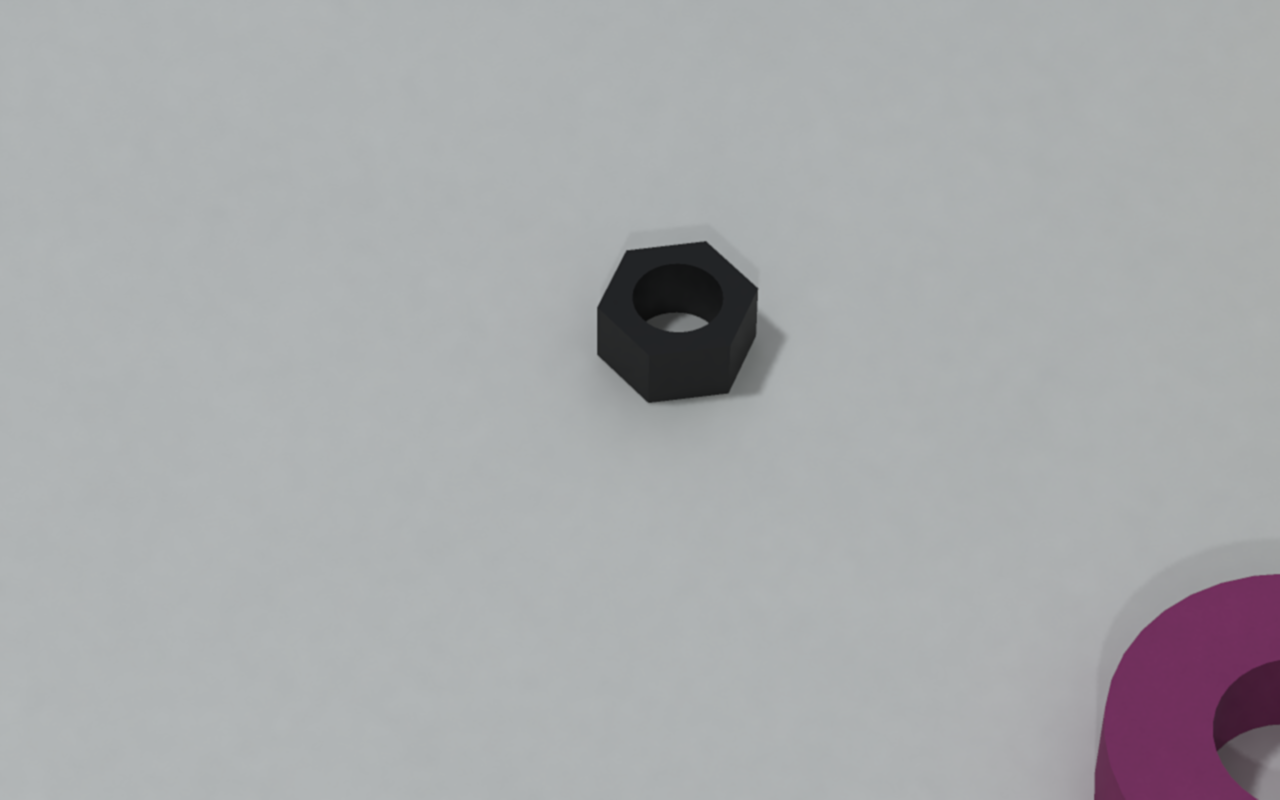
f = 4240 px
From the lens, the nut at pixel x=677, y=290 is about 77.9 cm away.
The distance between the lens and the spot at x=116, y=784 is 71.5 cm.
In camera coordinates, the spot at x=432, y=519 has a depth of 75.2 cm.
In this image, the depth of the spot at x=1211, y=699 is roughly 70.4 cm.
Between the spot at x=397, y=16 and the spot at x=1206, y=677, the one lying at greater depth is the spot at x=397, y=16.
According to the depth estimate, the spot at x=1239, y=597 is 71.8 cm from the camera.
